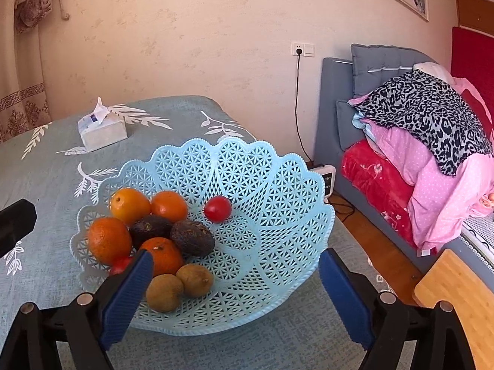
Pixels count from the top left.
Would the round brownish-green fruit at pixel [192, 237] be narrow enough for fingers opened to 6.1 cm?
[a] No
[b] Yes
b

Along the horizontal axis of the image, is the light blue lattice basket at pixel [270, 244] left or right of the round brownish-green fruit at pixel [192, 237]?
[a] left
[b] right
b

